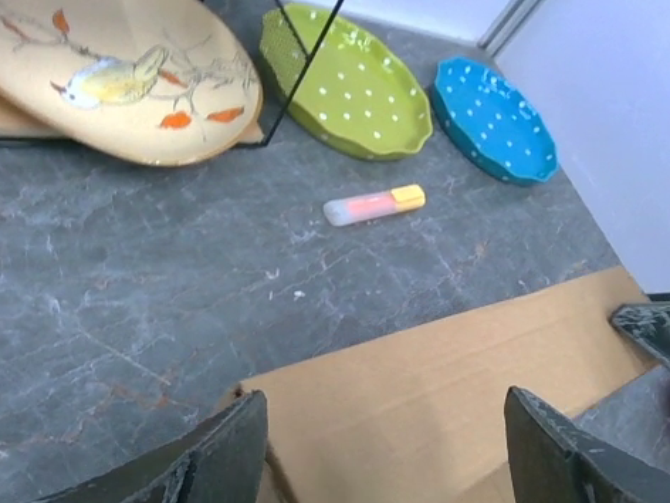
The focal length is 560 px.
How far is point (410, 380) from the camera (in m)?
0.19
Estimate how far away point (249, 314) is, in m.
0.39
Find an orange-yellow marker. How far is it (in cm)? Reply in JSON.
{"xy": [352, 209], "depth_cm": 47.6}
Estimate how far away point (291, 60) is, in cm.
53.0
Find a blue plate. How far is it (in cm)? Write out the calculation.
Location: (483, 112)
Edge pixels: (437, 68), (547, 179)
Apparent span = sqrt((547 - 437)**2 + (179 - 68)**2) = 156 px
True span ~ 19.0 cm
Depth = focal length * true span / apparent span = 560 * 19.0 / 156 = 68.2 cm
